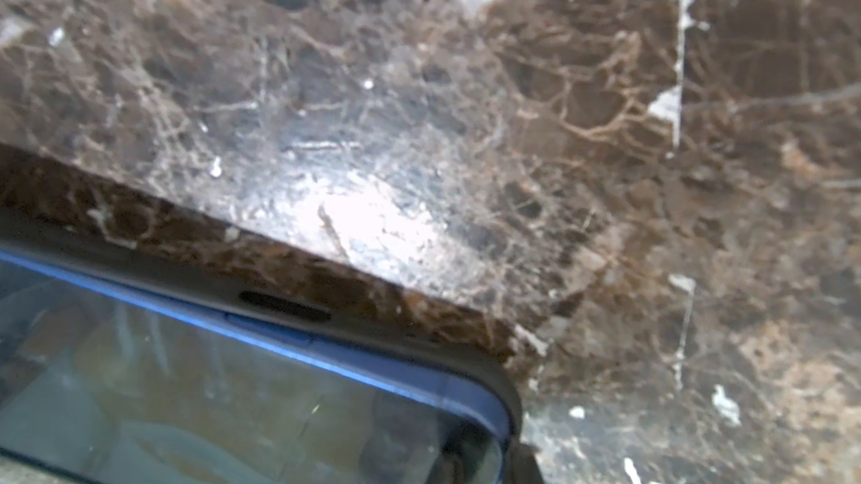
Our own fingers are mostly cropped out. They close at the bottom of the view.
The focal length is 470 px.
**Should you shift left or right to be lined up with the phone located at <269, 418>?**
Easy: left.

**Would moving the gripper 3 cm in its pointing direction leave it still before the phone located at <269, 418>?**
No.

